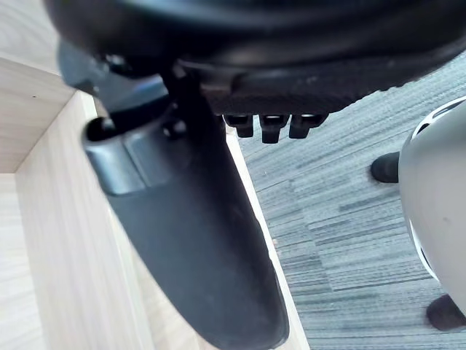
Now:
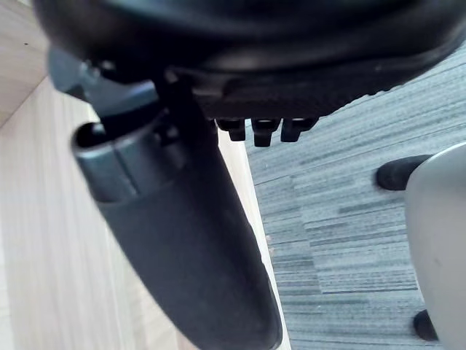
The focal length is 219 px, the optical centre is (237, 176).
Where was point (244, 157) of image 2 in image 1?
[243, 167]
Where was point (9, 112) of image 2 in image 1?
[25, 153]
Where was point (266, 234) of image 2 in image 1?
[273, 238]
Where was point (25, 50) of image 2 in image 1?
[34, 102]
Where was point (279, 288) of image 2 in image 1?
[291, 289]
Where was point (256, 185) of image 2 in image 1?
[258, 192]
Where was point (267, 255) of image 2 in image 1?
[275, 256]
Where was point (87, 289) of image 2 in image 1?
[108, 306]
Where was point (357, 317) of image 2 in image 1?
[369, 311]
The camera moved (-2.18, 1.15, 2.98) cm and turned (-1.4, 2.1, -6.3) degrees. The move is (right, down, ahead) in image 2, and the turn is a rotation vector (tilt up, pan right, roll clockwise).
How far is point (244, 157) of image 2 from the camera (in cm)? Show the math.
Match in image 1: (243, 167)
Lens distortion: small
Corrected for the turn = (243, 167) rotated by (1.4, -2.1, 6.3) degrees = (236, 162)
Disparity in x = 236 - 244 = -8 px, too small to triangulate
Depth ~ 67.5 cm
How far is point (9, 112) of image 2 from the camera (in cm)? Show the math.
Match in image 1: (25, 153)
Lens distortion: too large to triangulate
Depth ~ 39.7 cm
